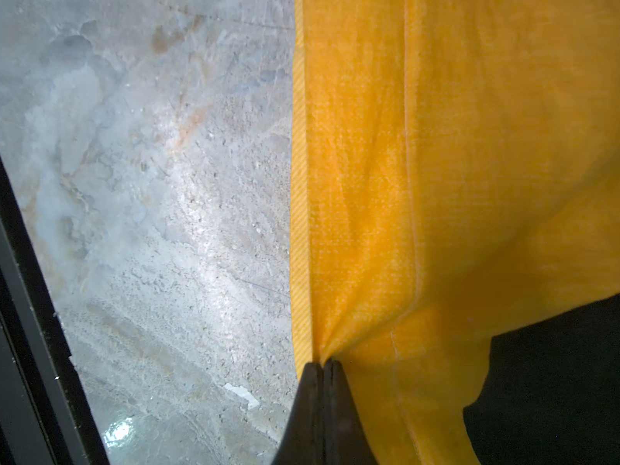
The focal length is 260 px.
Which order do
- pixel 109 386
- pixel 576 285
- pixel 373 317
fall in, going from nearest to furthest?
pixel 373 317
pixel 576 285
pixel 109 386

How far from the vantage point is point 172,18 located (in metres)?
0.128

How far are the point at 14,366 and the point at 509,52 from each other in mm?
283

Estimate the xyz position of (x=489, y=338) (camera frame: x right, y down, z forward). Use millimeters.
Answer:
(85, 47, 122)

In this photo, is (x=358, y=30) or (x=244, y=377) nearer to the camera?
(x=358, y=30)

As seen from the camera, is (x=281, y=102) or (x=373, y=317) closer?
(x=373, y=317)

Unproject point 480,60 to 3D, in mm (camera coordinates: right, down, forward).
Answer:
(69, -65, 103)

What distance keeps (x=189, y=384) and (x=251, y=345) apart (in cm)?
4.1

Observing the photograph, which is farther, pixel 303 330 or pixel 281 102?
pixel 281 102

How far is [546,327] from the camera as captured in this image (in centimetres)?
12.8

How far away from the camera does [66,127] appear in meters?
0.133

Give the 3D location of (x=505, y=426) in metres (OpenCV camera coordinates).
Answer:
(0.096, 0.088, 0.126)

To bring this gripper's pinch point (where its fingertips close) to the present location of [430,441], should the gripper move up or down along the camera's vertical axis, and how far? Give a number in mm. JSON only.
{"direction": "down", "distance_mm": 35}

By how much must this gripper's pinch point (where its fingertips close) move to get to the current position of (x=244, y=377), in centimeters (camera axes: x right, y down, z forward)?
(-3.9, 2.6, 5.3)

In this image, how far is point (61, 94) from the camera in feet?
0.429

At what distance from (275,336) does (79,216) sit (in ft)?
0.390

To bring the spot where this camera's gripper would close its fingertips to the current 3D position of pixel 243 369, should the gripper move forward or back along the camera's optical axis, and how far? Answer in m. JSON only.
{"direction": "forward", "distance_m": 0.052}

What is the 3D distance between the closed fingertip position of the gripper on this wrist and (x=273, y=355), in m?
0.058

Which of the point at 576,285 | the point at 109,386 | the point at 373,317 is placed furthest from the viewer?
the point at 109,386

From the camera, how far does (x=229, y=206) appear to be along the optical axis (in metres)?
0.138

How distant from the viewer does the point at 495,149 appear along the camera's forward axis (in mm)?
102

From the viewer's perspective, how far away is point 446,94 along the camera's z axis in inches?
3.87

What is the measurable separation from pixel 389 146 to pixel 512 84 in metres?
0.063

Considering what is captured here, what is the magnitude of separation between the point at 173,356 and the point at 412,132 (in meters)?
0.159

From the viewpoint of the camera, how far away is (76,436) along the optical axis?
5.92 inches

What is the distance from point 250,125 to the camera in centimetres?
13.4

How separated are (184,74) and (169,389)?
0.519 feet
